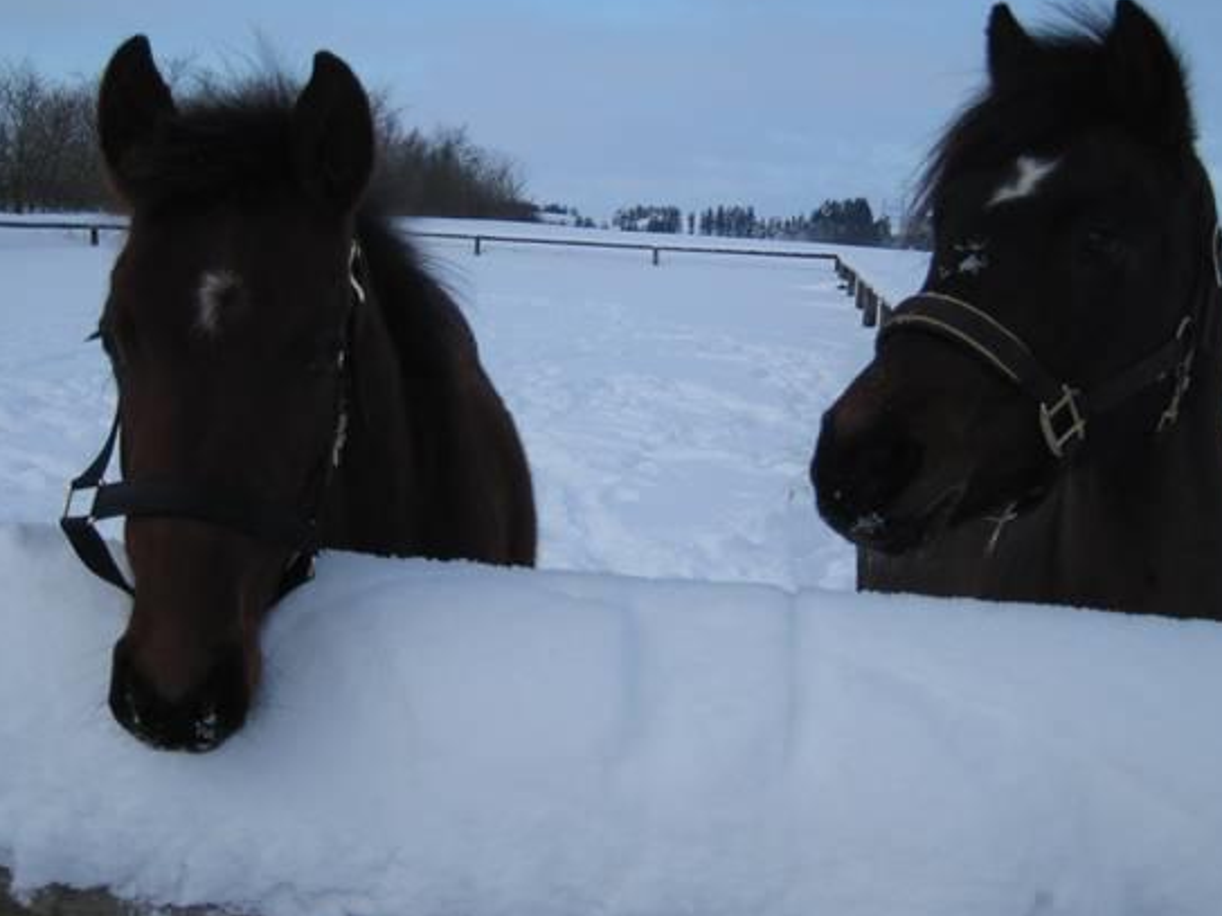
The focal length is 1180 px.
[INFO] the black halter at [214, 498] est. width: 197 millimetres
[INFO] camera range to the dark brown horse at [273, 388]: 1032 millimetres
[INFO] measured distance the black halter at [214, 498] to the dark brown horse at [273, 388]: 121 millimetres
